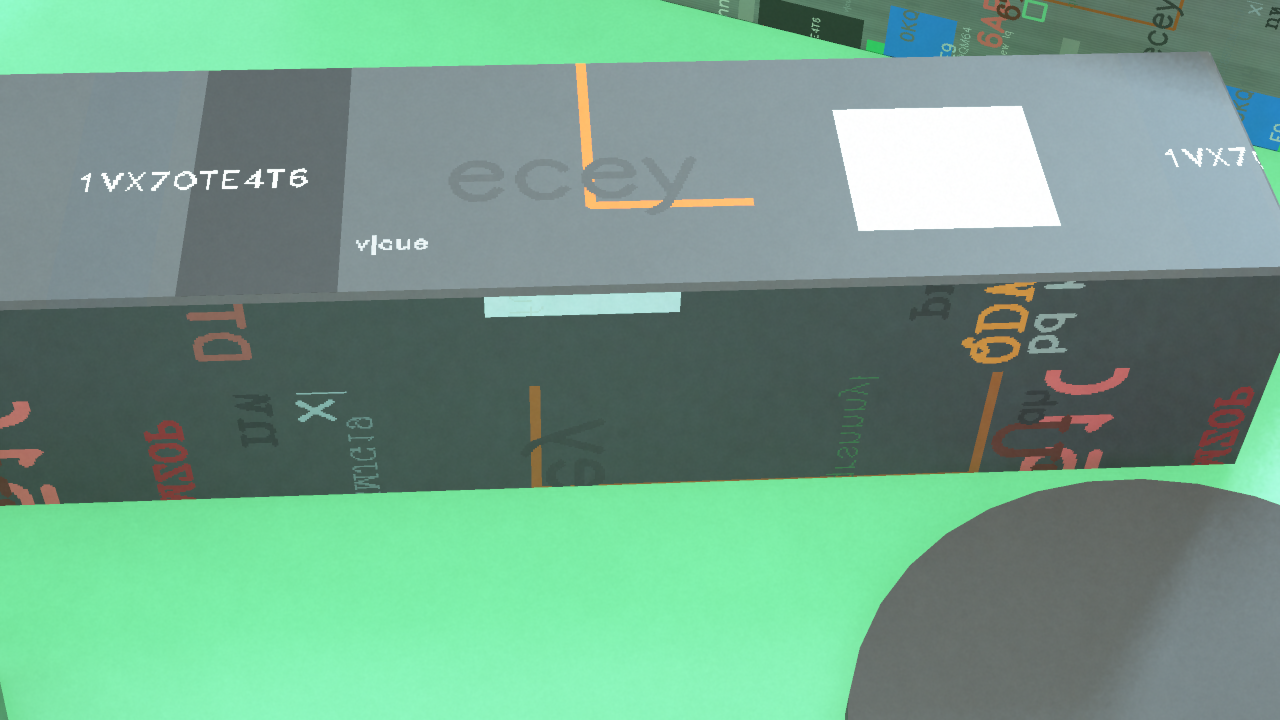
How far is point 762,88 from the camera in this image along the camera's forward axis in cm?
25.9

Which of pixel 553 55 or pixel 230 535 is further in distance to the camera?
pixel 553 55

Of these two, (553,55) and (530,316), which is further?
(553,55)

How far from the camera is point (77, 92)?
25.4 centimetres

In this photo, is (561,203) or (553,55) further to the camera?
(553,55)

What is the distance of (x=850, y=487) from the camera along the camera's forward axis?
0.855ft

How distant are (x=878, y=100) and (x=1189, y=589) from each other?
0.079 metres

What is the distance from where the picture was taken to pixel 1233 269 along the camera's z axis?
0.776 ft

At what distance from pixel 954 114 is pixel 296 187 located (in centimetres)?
9.1

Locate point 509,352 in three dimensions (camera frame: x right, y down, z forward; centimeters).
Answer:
(-1.7, -0.1, 23.8)

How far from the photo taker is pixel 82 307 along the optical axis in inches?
8.93

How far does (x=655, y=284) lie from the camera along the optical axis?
0.760 feet

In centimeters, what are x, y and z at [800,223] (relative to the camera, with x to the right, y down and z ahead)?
(2.1, -1.8, 24.0)

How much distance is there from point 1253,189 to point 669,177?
7.8 centimetres

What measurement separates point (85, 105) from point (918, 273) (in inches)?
4.53

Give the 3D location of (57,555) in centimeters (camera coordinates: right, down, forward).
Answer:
(-7.8, 2.6, 24.9)

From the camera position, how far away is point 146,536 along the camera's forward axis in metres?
0.251

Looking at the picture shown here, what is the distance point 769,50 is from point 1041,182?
9.4 centimetres

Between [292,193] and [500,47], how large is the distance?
0.095 meters

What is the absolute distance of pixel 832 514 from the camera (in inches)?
10.12

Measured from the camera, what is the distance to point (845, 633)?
24.3cm
